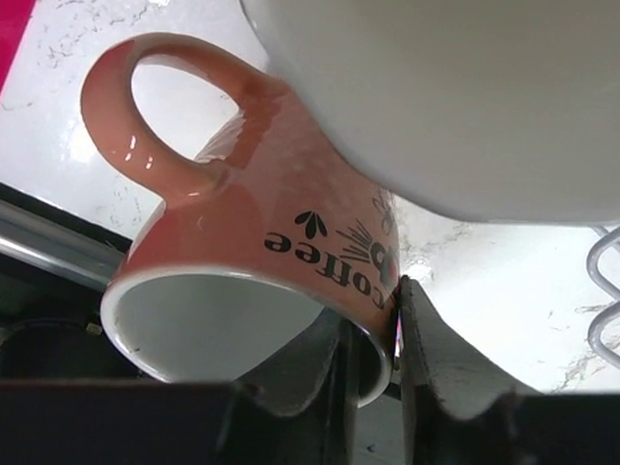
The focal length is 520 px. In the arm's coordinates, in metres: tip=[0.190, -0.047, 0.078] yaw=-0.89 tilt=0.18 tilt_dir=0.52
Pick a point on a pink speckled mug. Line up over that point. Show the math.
Pink speckled mug: at (267, 233)
Going straight down, the gripper lands at: (380, 290)
Error right in the picture: about -0.023 m
Error up in the picture: about 0.039 m
Picture right, in the arm's axes = (cos(yaw), sin(yaw)) = (cos(-0.89), sin(-0.89)) = (0.629, -0.777)
Picture up, in the arm's axes = (-sin(yaw), cos(yaw)) = (0.777, 0.629)
Move = error right * picture right + error up * picture up = -0.023 * (0.629, -0.777) + 0.039 * (0.777, 0.629) = (0.016, 0.042) m
Target = tip + move = (0.190, -0.047) + (0.016, 0.042) = (0.206, -0.005) m
Distance to move = sqrt(0.016^2 + 0.042^2) = 0.045 m
Lined up before moving (within 0.02 m)? 0.045 >= 0.02, so no
